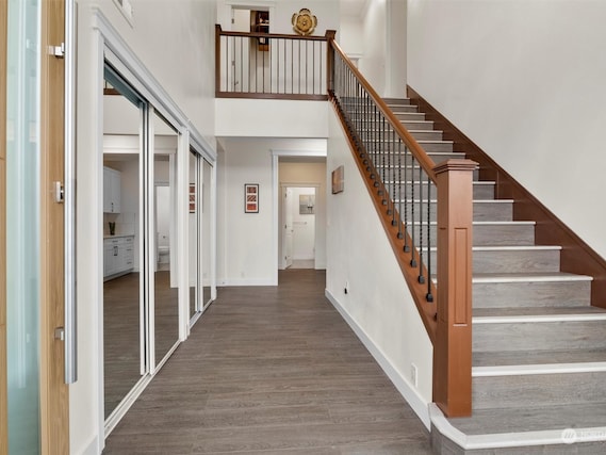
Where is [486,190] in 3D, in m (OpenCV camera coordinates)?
(1.79, -0.36, 3.20)

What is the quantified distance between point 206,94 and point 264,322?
117 inches

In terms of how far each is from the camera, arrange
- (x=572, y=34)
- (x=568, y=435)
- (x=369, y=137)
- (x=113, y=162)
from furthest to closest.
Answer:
(x=369, y=137) > (x=572, y=34) > (x=113, y=162) > (x=568, y=435)

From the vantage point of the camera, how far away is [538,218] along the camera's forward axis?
2.72m

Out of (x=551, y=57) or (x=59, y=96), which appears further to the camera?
(x=551, y=57)

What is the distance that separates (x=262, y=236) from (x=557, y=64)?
4.73 m

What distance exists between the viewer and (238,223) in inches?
239

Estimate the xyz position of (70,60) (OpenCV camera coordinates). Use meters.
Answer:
(-0.94, -0.68, 1.30)

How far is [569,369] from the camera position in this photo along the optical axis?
1788mm

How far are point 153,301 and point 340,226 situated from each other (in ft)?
7.95

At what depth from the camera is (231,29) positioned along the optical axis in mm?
6414

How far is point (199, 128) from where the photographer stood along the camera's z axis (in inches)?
151

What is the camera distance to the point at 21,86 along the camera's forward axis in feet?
3.87

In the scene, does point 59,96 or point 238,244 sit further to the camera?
point 238,244

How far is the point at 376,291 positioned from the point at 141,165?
2.14 metres

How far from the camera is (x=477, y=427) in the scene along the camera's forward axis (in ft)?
5.22

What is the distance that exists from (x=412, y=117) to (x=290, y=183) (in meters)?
4.29

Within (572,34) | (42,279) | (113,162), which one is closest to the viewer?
(42,279)

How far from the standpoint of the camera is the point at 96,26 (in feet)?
5.14

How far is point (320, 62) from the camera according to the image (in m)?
6.09

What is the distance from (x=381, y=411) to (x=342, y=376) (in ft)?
1.59

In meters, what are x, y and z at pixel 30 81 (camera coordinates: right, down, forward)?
(-1.03, -0.55, 1.21)

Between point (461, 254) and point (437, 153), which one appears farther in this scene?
point (437, 153)
